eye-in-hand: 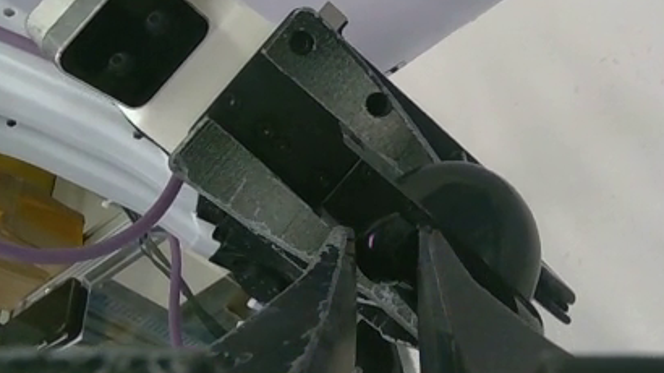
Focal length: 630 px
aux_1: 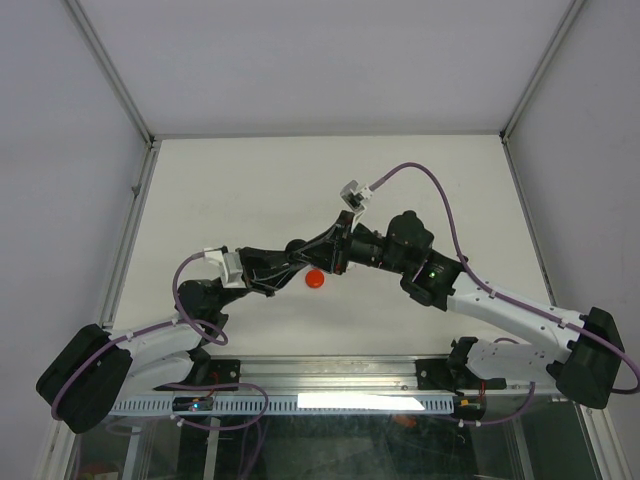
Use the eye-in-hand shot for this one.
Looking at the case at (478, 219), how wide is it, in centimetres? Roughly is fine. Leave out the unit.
2

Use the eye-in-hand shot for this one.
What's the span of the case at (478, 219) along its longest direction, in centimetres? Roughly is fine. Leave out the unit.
4

